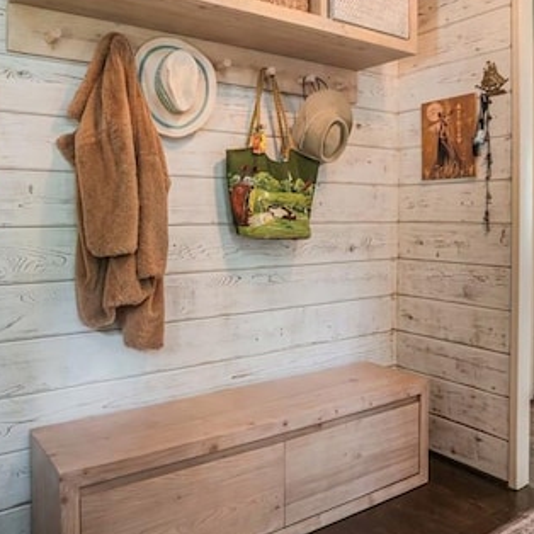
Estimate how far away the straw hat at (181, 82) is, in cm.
191.8
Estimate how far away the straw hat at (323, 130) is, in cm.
215.4
